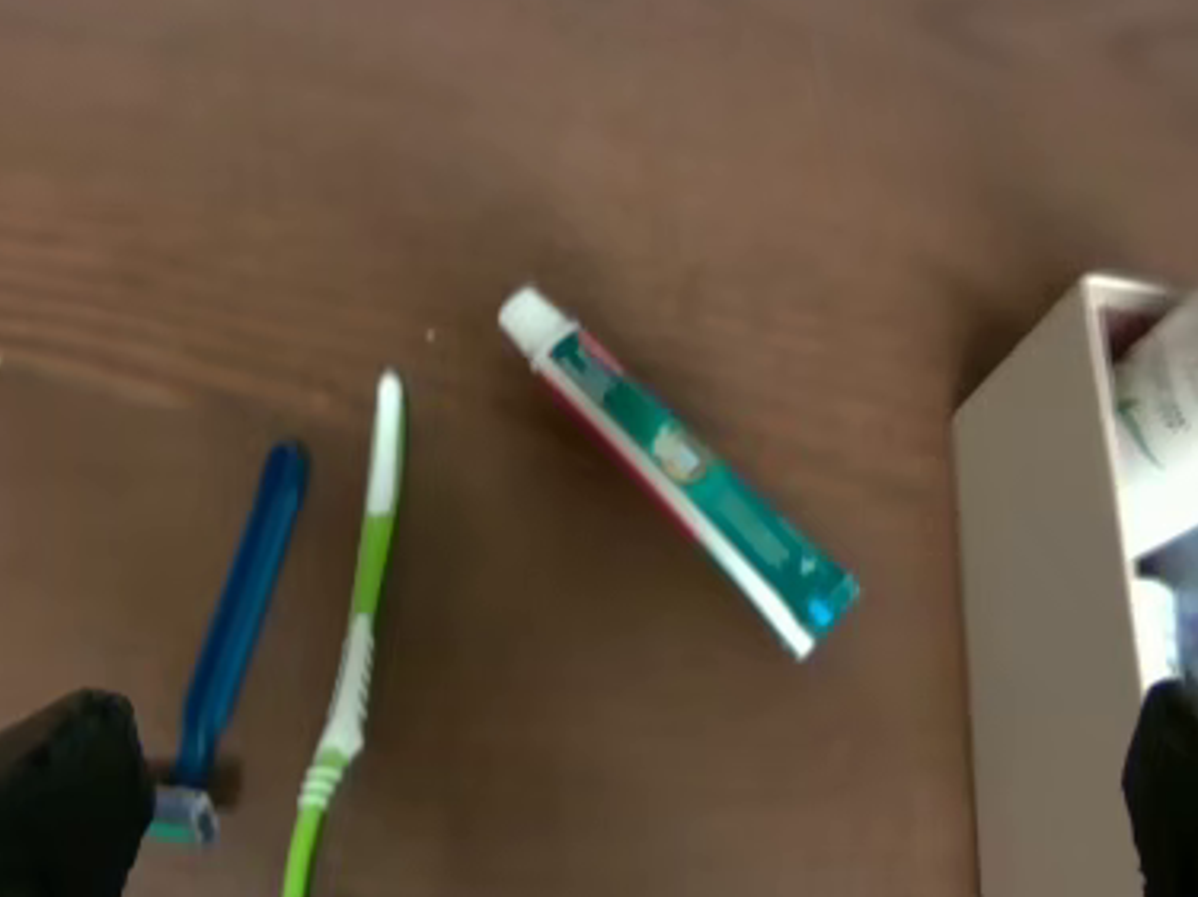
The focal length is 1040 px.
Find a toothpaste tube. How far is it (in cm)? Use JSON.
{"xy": [790, 579], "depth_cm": 31.9}
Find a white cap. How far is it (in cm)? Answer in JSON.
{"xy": [535, 324], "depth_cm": 33.9}
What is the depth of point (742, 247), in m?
0.392
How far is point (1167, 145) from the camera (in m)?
0.454
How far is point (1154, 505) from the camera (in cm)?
28.4
